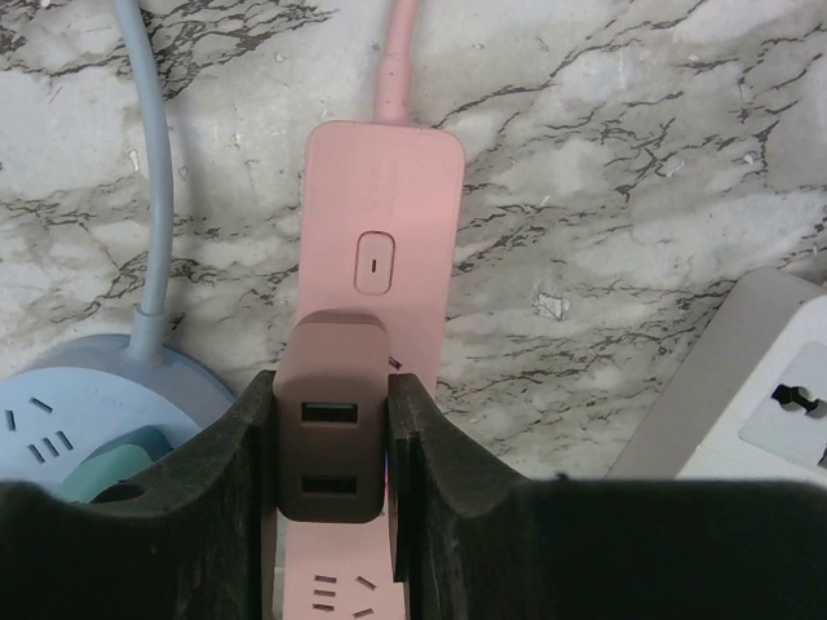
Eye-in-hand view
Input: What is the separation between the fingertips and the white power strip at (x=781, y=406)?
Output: 13.0 centimetres
